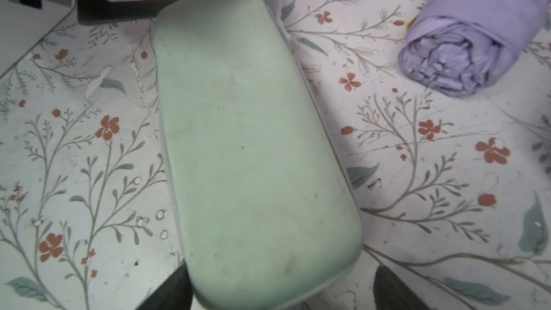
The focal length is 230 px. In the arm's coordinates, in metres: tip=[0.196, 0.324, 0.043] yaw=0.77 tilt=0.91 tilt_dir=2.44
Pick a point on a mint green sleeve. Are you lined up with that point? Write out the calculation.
Mint green sleeve: pixel (254, 150)
Going straight down, the gripper lands at: (284, 280)
Error right in the image ≈ -0.011 m
Error up in the image ≈ 0.050 m
Image right, in the arm's axes = (cos(yaw), sin(yaw)) = (cos(0.77), sin(0.77)) = (0.718, 0.696)
Image up, in the arm's axes = (-sin(yaw), cos(yaw)) = (-0.696, 0.718)
Move = error right * image right + error up * image up = -0.011 * (0.718, 0.696) + 0.050 * (-0.696, 0.718) = (-0.043, 0.028) m
Target = tip + move = (0.196, 0.324) + (-0.043, 0.028) = (0.153, 0.352) m
Length of the move = sqrt((-0.043)^2 + 0.028^2) = 0.051 m
Lined up (within 0.02 m)? 0.051 >= 0.02, so no
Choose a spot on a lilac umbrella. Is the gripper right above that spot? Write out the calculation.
Lilac umbrella: pixel (480, 24)
Going straight down, the gripper lands at: (284, 280)
Error right in the image ≈ 0.104 m
Error up in the image ≈ 0.110 m
Image right, in the arm's axes = (cos(yaw), sin(yaw)) = (cos(0.77), sin(0.77)) = (0.718, 0.696)
Image up, in the arm's axes = (-sin(yaw), cos(yaw)) = (-0.696, 0.718)
Move = error right * image right + error up * image up = 0.104 * (0.718, 0.696) + 0.110 * (-0.696, 0.718) = (-0.002, 0.151) m
Target = tip + move = (0.196, 0.324) + (-0.002, 0.151) = (0.194, 0.475) m
Length of the move = sqrt((-0.002)^2 + 0.151^2) = 0.151 m
Lined up (within 0.02 m)? 0.151 >= 0.02, so no
